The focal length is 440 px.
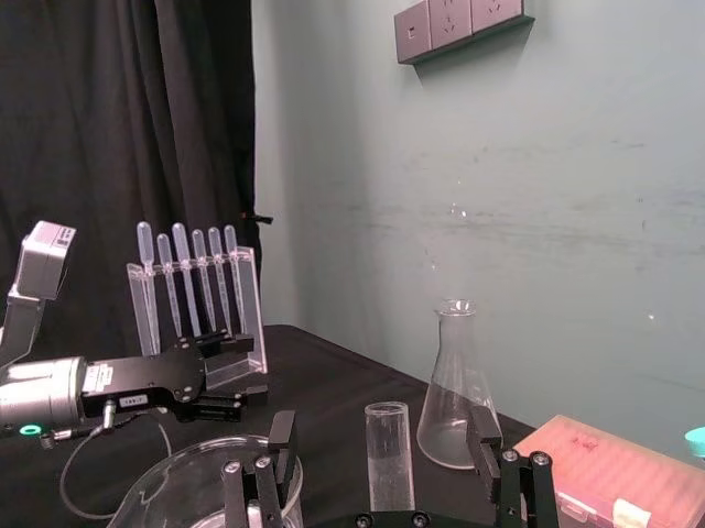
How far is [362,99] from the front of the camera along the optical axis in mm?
980

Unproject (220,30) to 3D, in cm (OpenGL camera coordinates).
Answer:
(-35.8, 63.5, -113.2)

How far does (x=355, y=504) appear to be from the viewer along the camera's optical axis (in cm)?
37.6

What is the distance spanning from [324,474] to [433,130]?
65.5cm

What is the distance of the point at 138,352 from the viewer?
114.5 cm

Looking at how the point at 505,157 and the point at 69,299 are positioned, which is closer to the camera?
the point at 505,157

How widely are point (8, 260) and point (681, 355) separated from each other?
134.3 cm

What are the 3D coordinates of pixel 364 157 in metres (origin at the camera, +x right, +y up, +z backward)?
(0.017, 0.265, -1.014)

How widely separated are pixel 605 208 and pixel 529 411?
0.384 m

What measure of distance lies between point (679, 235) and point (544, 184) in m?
0.197

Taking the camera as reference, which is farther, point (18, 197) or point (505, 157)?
point (18, 197)

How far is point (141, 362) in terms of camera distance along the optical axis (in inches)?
15.24

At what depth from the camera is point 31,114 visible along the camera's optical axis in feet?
3.288

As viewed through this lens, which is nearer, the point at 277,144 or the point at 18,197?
the point at 18,197

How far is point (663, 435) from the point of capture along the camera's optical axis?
1.993 feet

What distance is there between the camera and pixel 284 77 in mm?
1221

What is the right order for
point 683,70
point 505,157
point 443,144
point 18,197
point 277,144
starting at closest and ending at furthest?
1. point 683,70
2. point 505,157
3. point 443,144
4. point 18,197
5. point 277,144

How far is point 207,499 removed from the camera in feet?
0.900

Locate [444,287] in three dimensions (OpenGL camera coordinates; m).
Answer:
(0.179, -0.034, -0.886)

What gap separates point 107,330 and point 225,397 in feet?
3.092

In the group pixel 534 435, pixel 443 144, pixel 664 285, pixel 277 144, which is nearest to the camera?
pixel 534 435

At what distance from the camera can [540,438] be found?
1.176ft

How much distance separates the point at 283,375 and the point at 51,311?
78.9 cm
